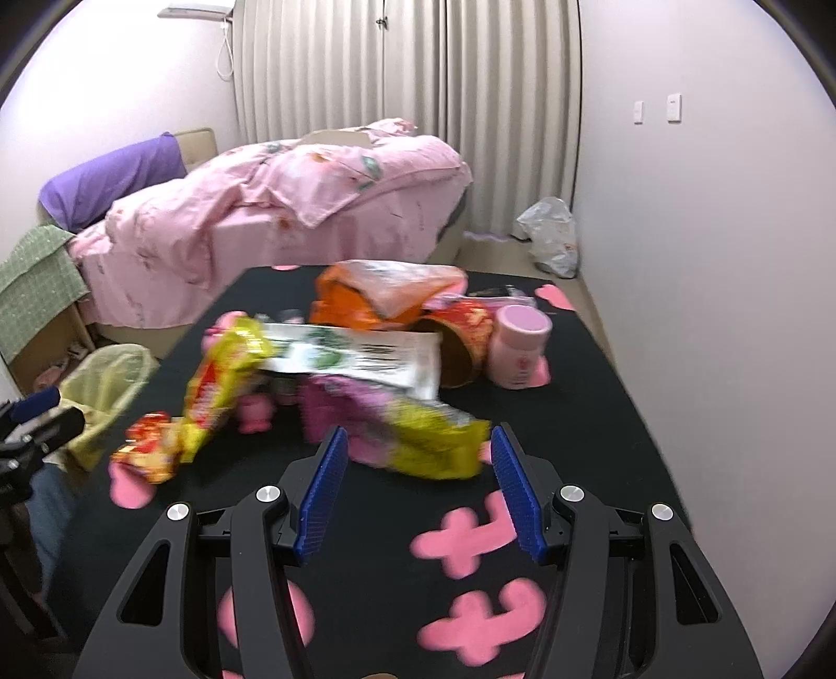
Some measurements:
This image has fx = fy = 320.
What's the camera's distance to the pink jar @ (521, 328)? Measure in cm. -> 27.0 cm or so.
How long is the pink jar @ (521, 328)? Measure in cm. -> I make the pink jar @ (521, 328) about 8.1 cm.
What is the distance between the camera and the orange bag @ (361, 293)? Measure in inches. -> The camera is 9.6 in from the orange bag @ (361, 293).
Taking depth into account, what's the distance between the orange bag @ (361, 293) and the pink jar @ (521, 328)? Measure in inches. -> Best guess: 5.4 in.
